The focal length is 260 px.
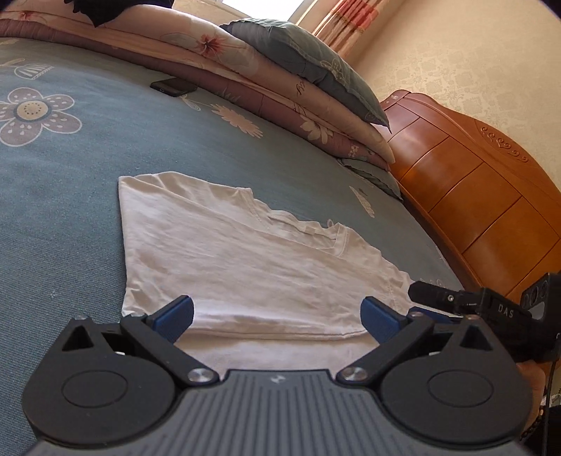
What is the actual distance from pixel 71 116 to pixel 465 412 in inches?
16.73

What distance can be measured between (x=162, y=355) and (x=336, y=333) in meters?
0.220

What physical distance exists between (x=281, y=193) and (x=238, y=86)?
49.5cm

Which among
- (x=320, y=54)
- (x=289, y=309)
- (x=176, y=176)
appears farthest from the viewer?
(x=320, y=54)

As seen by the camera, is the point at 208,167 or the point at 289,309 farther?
the point at 208,167

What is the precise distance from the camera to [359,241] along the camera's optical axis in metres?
0.448

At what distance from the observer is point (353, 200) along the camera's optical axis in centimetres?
65.0

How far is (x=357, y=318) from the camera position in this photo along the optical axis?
29.7 cm

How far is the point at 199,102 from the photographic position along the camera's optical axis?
54.5 centimetres

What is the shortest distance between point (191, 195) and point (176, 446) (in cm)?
26.4

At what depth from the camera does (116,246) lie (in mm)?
173

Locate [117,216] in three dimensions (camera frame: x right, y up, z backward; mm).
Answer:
(-136, 17, -193)

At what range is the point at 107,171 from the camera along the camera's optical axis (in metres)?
0.221

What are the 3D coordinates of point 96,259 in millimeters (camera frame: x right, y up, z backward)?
(-130, -17, -154)

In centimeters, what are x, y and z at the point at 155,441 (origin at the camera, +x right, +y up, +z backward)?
(-2.4, -4.0, -3.5)

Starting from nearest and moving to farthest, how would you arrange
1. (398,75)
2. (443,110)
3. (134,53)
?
(134,53) → (443,110) → (398,75)

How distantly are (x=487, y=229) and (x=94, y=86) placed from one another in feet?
4.215

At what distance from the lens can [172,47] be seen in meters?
0.554

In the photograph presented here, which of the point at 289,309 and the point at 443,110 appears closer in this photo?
the point at 289,309

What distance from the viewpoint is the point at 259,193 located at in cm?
38.1

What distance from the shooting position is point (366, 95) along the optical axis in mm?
868

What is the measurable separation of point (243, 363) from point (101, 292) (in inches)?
4.34

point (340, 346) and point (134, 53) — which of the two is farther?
point (134, 53)
